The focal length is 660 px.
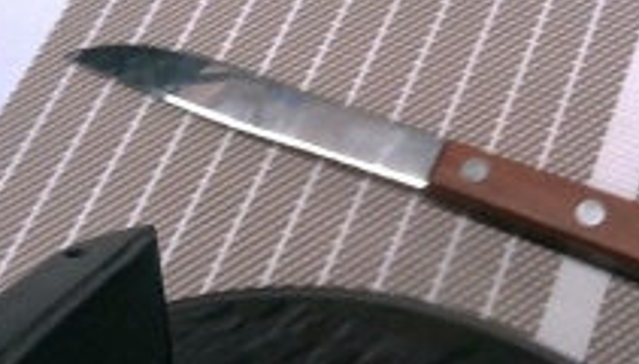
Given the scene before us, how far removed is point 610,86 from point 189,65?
10.9 cm

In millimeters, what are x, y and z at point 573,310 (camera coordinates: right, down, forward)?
(56, 28, 138)

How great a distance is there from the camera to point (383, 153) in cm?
16.1

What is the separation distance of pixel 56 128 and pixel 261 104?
0.056m

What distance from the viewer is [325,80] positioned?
6.82 inches

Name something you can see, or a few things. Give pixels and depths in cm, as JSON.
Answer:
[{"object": "knife", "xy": [455, 168], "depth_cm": 14.6}]

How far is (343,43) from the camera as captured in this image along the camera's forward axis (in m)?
0.176

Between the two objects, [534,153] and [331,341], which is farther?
[534,153]

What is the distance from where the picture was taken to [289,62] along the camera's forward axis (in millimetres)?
178

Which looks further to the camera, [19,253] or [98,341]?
[19,253]

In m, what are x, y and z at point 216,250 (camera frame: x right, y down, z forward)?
(-0.024, 0.016, 0.164)

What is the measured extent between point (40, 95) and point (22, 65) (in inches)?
0.48

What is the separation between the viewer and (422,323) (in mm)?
122

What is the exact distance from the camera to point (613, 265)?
139 millimetres

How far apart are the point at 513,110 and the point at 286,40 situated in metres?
0.063

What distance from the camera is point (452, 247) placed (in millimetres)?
150

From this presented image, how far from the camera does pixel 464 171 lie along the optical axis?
0.145m

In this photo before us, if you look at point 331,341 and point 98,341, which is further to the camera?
point 331,341
